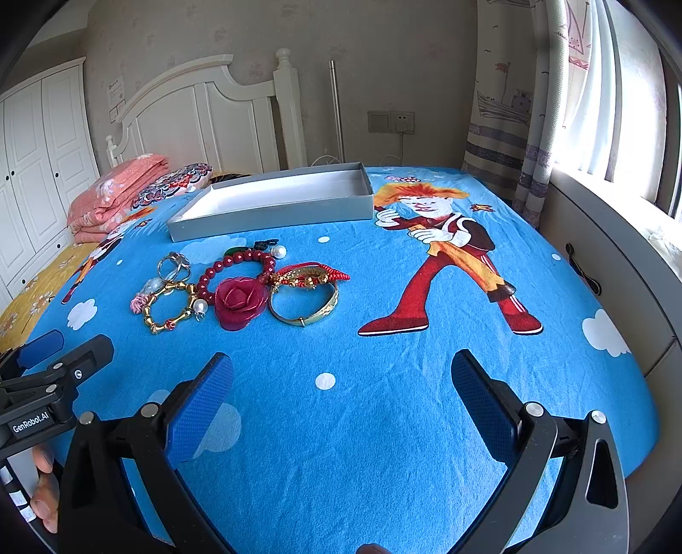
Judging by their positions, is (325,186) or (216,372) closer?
(216,372)

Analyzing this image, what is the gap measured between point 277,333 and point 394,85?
0.954 m

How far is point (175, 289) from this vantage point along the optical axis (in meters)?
0.239

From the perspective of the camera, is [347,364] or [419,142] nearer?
[347,364]

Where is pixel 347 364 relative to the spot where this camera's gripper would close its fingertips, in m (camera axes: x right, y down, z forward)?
(0.002, 0.016, 0.034)

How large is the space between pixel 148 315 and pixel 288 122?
0.920 meters

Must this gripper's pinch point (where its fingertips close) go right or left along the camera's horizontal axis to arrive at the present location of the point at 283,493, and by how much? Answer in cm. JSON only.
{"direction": "left", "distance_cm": 3.2}

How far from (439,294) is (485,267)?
0.067m

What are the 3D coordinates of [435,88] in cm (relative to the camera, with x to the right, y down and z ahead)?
(32.9, -68.7, 70.5)

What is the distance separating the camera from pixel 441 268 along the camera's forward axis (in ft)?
0.761

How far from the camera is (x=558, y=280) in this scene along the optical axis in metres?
0.203

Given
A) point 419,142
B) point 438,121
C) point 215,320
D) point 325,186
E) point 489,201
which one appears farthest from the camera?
point 419,142

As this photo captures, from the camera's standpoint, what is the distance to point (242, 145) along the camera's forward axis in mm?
978

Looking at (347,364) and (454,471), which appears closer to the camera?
(454,471)

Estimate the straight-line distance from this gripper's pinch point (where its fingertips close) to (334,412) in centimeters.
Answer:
4.0

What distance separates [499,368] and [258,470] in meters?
0.161

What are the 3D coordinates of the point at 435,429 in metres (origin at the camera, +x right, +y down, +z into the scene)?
(0.052, 0.082, 0.123)

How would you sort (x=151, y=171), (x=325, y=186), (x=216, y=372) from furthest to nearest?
(x=151, y=171)
(x=325, y=186)
(x=216, y=372)

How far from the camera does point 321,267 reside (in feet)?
0.756

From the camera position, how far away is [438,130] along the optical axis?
803mm

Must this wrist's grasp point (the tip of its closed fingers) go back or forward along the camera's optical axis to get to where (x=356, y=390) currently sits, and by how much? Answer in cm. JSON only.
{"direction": "forward", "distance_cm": 1.9}

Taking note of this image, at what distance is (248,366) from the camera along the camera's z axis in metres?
0.166

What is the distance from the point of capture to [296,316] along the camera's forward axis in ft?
0.653

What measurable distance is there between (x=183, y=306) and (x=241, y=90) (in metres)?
1.041

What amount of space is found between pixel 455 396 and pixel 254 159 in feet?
3.785

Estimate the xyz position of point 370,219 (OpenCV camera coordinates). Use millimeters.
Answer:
(34, -76, 316)

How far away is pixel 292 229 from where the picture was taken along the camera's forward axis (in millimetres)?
309
